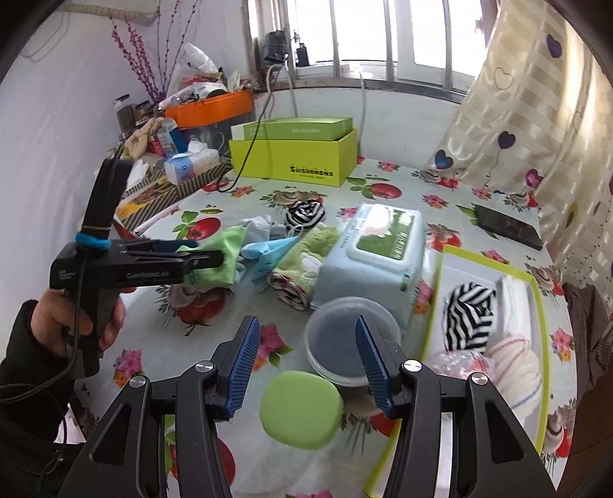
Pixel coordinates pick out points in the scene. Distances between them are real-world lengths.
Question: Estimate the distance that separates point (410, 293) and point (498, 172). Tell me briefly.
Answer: Straight line: 442 millimeters.

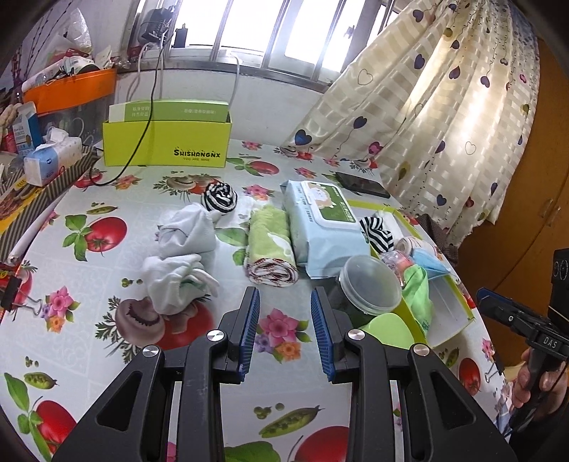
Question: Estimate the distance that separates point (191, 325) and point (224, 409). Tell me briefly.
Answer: Straight line: 83 millimeters.

